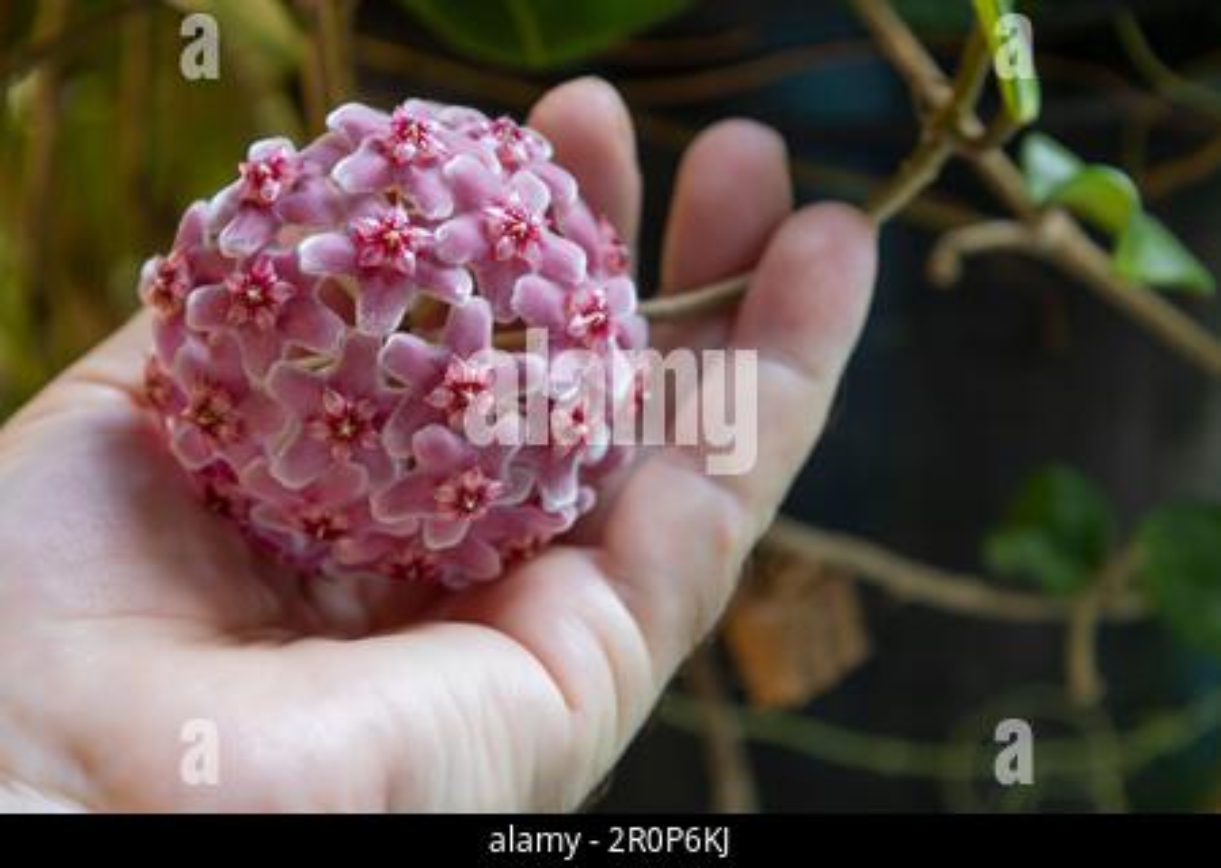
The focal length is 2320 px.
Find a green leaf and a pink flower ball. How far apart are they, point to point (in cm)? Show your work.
Green leaf: at (1054, 533), depth ≈ 50.2 cm
Pink flower ball: at (392, 345), depth ≈ 35.8 cm
Offset in the image plane ≈ 13.4 cm
Depth offset = 50.2 − 35.8 = 14.4 cm
Total distance = √(offset in the image plane² + depth offset²) = √(13.4² + 14.4²) = 19.7 cm
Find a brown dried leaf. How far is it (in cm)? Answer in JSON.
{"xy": [793, 630], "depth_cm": 50.0}
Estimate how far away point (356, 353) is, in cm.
36.0
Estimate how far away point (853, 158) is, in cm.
49.7
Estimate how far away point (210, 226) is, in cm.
36.8
